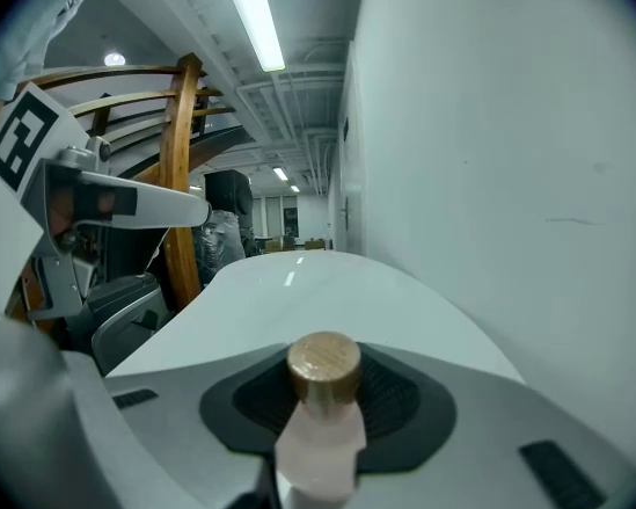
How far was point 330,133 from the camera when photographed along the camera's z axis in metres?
1.938

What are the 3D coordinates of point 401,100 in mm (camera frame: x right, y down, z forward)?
(208, -402, 338)

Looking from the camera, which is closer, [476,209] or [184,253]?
[476,209]

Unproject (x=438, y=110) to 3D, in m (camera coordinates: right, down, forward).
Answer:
(0.210, -0.260, 0.219)

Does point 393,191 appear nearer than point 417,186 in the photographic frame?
No

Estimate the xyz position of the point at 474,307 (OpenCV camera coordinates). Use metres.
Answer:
(0.222, 0.076, 0.190)

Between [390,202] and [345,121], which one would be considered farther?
[345,121]

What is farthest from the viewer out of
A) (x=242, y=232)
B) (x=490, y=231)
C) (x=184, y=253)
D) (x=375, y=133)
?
(x=242, y=232)

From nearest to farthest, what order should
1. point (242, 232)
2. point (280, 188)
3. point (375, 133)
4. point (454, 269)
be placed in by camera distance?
point (454, 269)
point (375, 133)
point (242, 232)
point (280, 188)

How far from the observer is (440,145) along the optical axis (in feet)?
0.782

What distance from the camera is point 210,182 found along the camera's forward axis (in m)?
1.849

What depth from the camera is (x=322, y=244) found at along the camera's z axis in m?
4.145

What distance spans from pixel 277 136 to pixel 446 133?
8.662ft

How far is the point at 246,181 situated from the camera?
6.987 feet

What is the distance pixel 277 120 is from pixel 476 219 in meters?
2.207

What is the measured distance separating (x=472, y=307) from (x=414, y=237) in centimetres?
21.7

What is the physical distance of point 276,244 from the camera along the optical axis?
437.0 cm

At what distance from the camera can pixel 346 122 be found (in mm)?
1179

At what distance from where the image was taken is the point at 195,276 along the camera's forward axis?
0.952 m

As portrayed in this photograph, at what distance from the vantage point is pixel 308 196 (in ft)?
13.130

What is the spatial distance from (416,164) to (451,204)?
0.498ft

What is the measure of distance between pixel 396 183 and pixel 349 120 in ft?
3.247

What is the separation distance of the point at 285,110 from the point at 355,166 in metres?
1.188
